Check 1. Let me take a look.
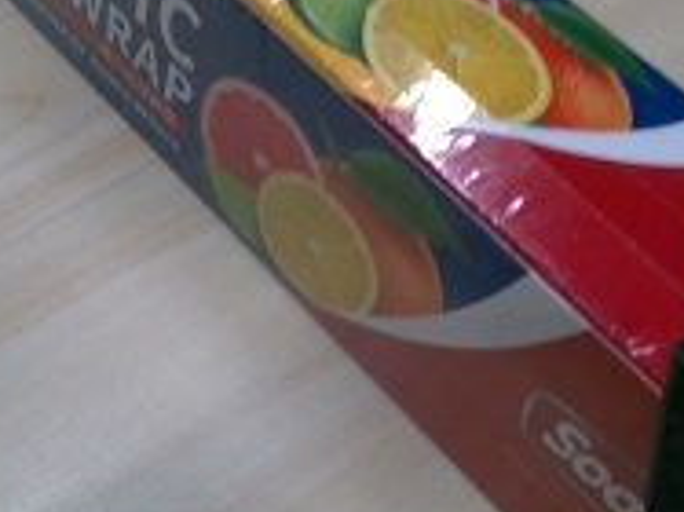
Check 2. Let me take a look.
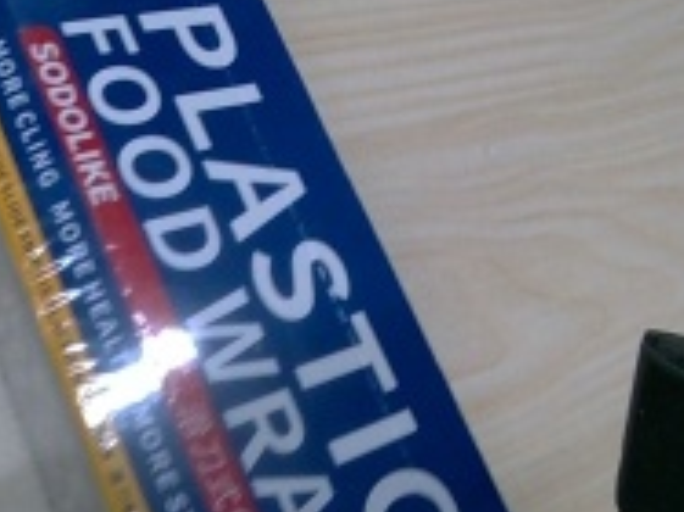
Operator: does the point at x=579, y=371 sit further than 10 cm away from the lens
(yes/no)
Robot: yes
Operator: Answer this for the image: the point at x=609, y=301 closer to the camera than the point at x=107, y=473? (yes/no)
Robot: no
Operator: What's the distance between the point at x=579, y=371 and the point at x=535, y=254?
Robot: 3 cm
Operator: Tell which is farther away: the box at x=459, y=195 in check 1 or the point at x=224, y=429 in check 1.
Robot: Farther: the point at x=224, y=429 in check 1
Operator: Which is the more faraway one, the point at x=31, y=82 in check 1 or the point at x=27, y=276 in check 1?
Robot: That would be the point at x=31, y=82 in check 1.
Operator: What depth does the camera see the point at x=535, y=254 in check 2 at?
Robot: That's 20 cm.
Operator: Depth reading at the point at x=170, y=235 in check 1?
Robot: That's 17 cm.
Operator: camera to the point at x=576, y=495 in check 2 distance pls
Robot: The camera is 18 cm from the point at x=576, y=495 in check 2.
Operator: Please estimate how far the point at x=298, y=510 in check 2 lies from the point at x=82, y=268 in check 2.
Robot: 4 cm
